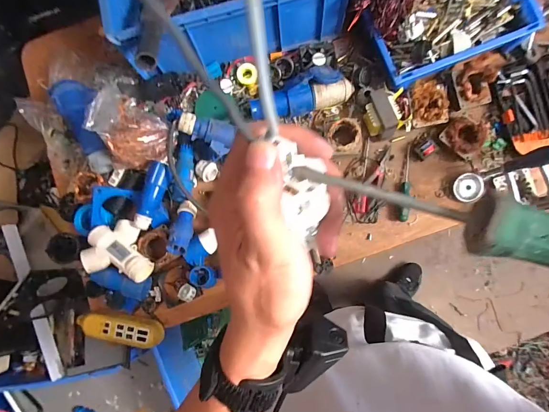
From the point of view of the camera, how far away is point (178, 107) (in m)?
0.775

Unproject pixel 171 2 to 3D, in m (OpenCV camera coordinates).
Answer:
(-0.202, -0.399, 0.661)

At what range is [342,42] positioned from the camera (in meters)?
0.784

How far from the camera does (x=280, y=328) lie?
16.7cm

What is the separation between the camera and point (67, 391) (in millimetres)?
1374

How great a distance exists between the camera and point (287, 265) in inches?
6.07

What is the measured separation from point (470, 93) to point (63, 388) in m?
1.842

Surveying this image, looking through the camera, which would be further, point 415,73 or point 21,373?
point 21,373

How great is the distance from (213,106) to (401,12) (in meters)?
0.447

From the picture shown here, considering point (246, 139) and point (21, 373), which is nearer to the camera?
point (246, 139)

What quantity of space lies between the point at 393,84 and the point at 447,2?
0.194 metres

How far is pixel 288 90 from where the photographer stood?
70.8 centimetres

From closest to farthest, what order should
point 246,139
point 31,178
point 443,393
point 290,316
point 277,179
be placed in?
point 277,179, point 290,316, point 443,393, point 246,139, point 31,178

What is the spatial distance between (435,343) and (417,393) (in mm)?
182

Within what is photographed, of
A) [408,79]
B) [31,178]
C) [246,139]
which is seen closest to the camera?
[408,79]

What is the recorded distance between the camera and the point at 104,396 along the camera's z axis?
4.531 ft

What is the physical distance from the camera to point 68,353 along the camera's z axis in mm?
1013

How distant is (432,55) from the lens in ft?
2.275

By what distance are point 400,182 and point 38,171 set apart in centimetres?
116.7

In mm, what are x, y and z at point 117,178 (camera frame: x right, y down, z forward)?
(-363, -61, 747)

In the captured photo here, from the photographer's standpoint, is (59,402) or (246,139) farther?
(59,402)

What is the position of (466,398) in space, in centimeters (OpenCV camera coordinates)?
(17.8, 17.9, 28.7)

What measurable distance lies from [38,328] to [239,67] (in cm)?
97.5
